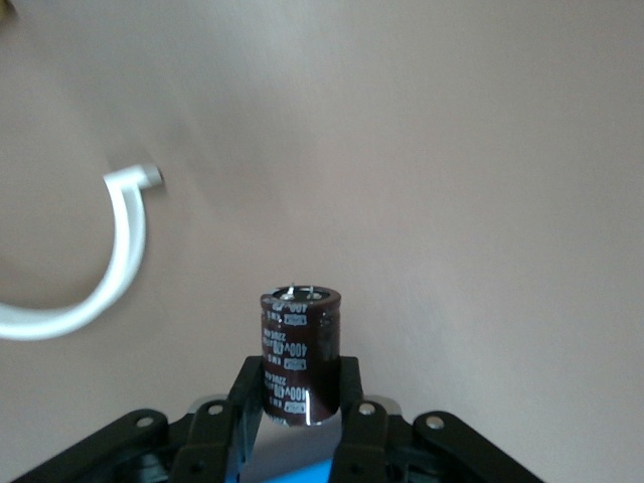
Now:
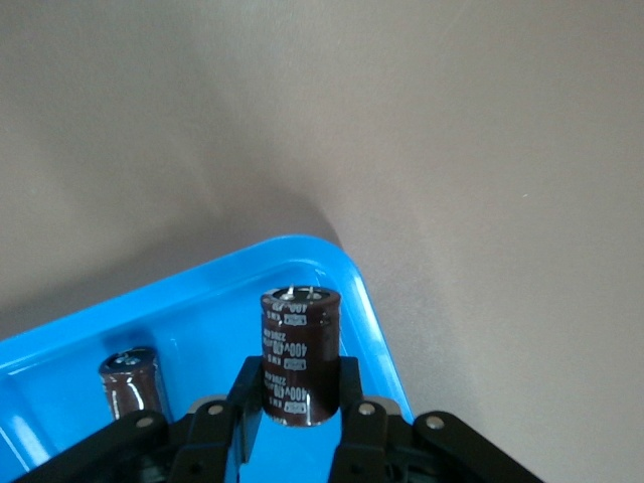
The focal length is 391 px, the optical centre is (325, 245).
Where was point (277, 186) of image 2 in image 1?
hidden
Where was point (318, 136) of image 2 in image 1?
[383, 373]
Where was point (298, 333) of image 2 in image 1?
moved
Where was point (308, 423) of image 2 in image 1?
moved
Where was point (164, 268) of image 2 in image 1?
[276, 453]
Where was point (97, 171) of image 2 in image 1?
hidden
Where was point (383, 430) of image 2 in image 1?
on the gripper
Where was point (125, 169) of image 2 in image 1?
hidden
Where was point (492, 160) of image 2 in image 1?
[502, 382]
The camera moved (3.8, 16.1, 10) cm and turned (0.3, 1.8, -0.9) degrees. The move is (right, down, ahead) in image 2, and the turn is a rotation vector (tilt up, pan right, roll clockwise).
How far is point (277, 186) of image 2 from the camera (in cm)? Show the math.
Match in image 1: hidden, so can't triangulate
Depth ≈ 21.4 cm
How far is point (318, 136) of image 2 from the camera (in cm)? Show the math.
Match in image 1: (383, 373)
Lens distortion: small
Corrected for the turn = (383, 373) rotated by (-0.3, -1.8, 0.9) degrees = (369, 376)
Parallax in y = 376 - 136 = 240 px
Pixels from centre = 376 - 245 = 131 px
Depth = (focal length × move down - pixels from centre × move ahead) / parallax = (391 × 16.1 - 131 × 10) / 240 = (6295.1 - 1310) / 240 = 4985.1 / 240 = 20.8 cm
